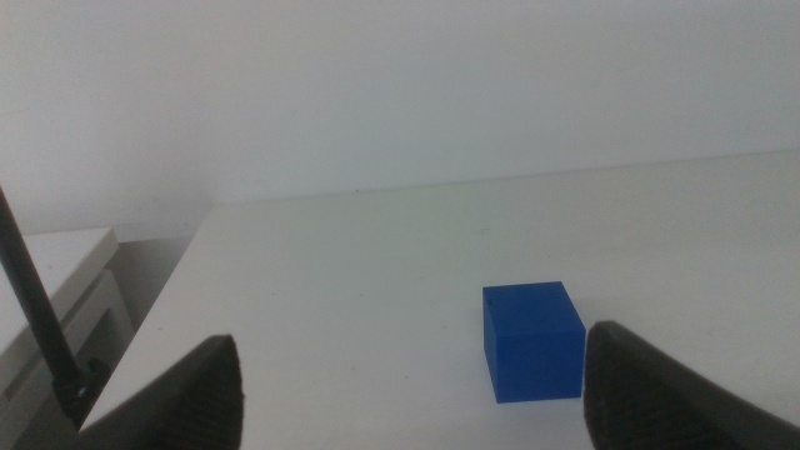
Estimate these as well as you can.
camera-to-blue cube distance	324 millimeters.
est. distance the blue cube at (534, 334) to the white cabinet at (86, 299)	471 millimeters.
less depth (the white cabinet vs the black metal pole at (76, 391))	The black metal pole.
